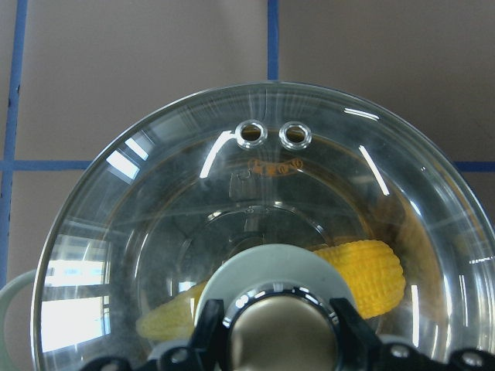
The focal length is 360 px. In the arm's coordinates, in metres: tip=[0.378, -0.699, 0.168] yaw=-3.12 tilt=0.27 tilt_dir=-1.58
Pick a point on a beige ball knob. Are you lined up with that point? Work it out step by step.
Beige ball knob: pixel (278, 328)
Spot straight below the gripper: (276, 317)
Error right in the picture ≈ -0.002 m
Error up in the picture ≈ 0.002 m
Picture right, in the arm's axes = (cos(yaw), sin(yaw)) = (cos(-3.12), sin(-3.12)) = (-1.000, -0.022)
Picture up, in the arm's axes = (-sin(yaw), cos(yaw)) = (0.022, -1.000)
Move = error right × picture right + error up × picture up = -0.002 × (-1.000, -0.022) + 0.002 × (0.022, -1.000) = (0.002, -0.002) m
Target = tip + move = (0.378, -0.699) + (0.002, -0.002) = (0.380, -0.701) m
Distance to move = √(0.002² + (-0.002)²) = 0.003 m
Lined up (within 0.02 m)? 0.003 < 0.02, so yes
